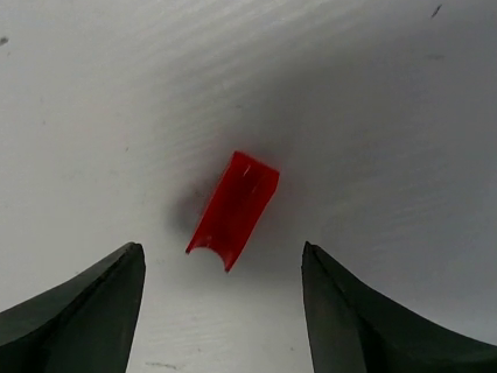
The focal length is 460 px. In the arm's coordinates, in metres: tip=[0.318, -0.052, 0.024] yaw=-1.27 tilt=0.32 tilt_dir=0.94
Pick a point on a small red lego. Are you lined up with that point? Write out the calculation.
Small red lego: at (247, 184)
Where the gripper would land: (222, 254)
Offset right in the picture ≈ 0.006 m
Offset up in the picture ≈ 0.023 m
Picture right, in the arm's axes = (cos(yaw), sin(yaw)) = (cos(-1.27), sin(-1.27)) = (0.296, -0.955)
Picture up, in the arm's axes = (-sin(yaw), cos(yaw)) = (0.955, 0.296)
Move = offset right × picture right + offset up × picture up = 0.006 × (0.296, -0.955) + 0.023 × (0.955, 0.296) = (0.024, 0.001) m
New position = tip + move = (0.318, -0.052) + (0.024, 0.001) = (0.342, -0.051) m
Distance to move = √(0.024² + 0.001²) = 0.024 m
Lined up (within 0.02 m)? 0.024 ≥ 0.02, so no
